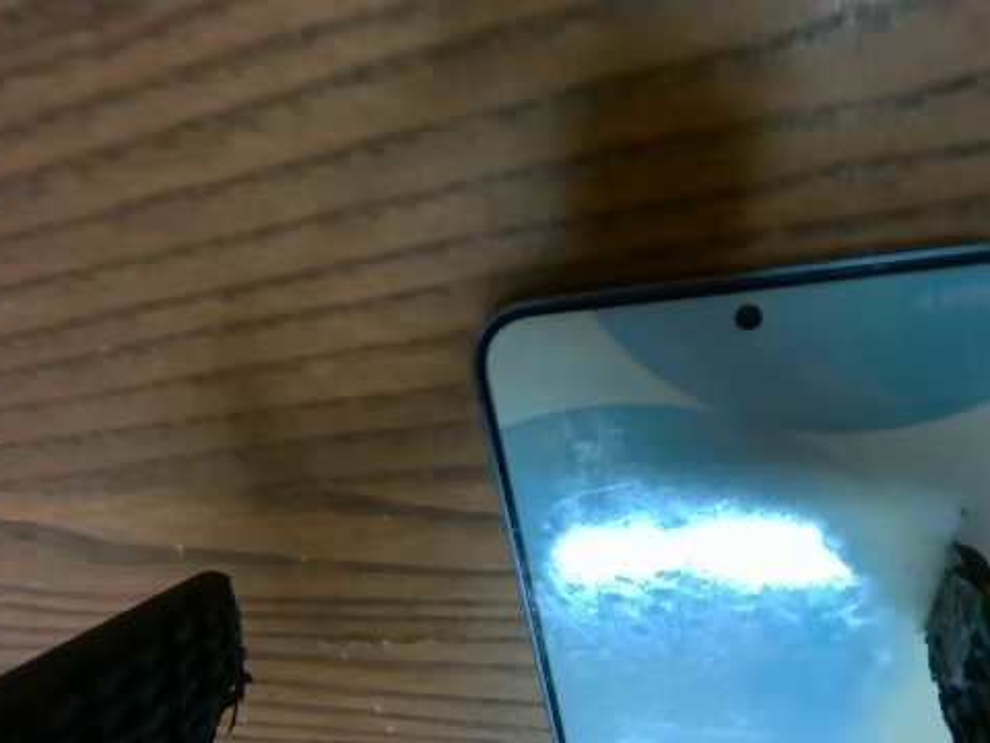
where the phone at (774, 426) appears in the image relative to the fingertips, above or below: above
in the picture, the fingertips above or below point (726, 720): above
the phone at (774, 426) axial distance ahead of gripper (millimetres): 9
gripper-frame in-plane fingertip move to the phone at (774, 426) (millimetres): 30 right, 25 up
